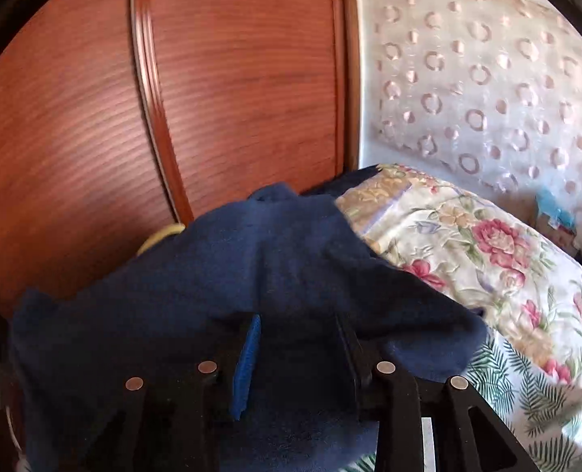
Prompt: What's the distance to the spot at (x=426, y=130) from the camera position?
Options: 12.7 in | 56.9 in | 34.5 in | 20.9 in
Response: 56.9 in

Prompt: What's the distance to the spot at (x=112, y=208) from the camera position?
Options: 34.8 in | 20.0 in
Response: 20.0 in

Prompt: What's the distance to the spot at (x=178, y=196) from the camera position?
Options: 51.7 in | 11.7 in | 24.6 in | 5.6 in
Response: 24.6 in

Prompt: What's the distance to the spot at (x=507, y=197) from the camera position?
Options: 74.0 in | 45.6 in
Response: 45.6 in

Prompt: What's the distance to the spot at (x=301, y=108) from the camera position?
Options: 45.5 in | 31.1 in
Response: 31.1 in

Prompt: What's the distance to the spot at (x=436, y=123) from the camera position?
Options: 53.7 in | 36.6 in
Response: 53.7 in

